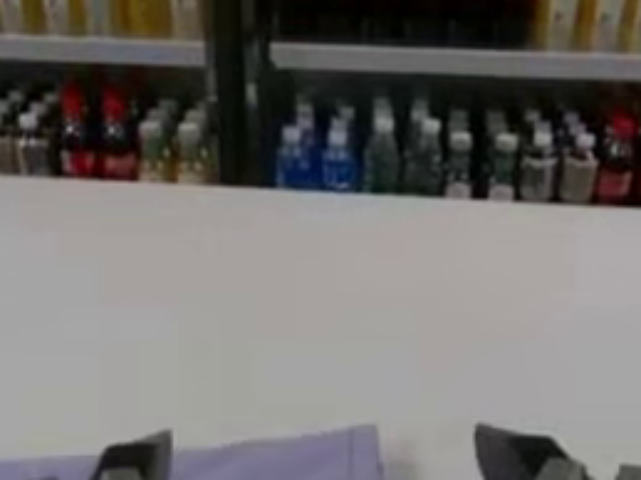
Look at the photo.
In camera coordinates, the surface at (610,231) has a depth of 627 mm.
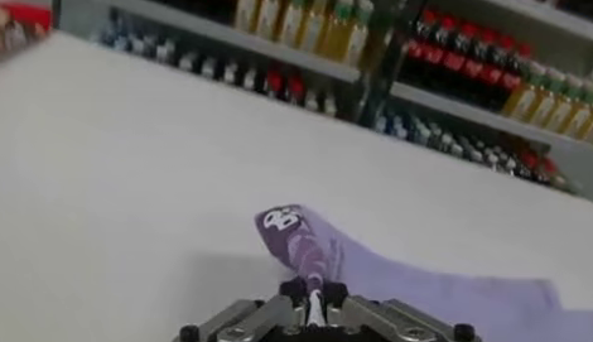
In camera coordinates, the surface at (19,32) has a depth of 492 mm.
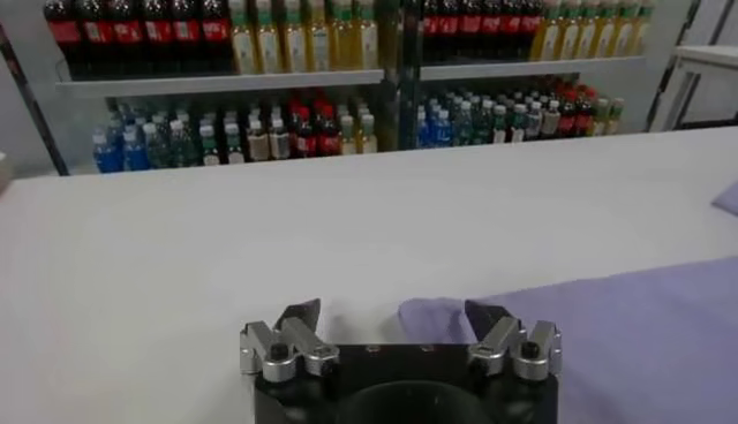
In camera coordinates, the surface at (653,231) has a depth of 331 mm.
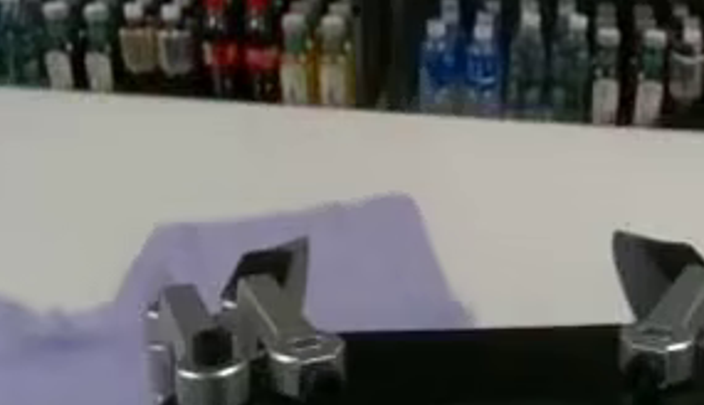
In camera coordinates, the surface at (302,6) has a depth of 1513 mm.
